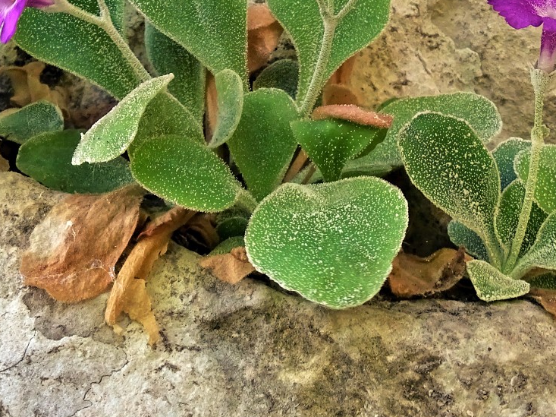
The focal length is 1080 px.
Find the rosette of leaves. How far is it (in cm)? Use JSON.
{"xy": [554, 211], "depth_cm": 18.4}
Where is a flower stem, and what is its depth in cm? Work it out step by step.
Pixel: (532, 165)
Edges: (513, 276), (543, 72)
Apparent size = sqrt((543 - 513)^2 + (276 - 72)^2) = 206 px
Physical size ≈ 3.4 cm
Distance from the camera = focal length * physical size / apparent size = 1080 * 3.4 / 206 = 17.8 cm
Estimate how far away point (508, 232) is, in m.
0.19
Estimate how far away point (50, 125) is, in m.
0.20
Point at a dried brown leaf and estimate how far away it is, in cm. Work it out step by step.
Pixel: (81, 243)
Edges: (38, 287), (139, 187)
Apparent size = sqrt((139 - 38)^2 + (287 - 187)^2) = 142 px
Physical size ≈ 2.3 cm
Distance from the camera = focal length * physical size / apparent size = 1080 * 2.3 / 142 = 17.5 cm
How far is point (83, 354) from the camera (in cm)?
16.9
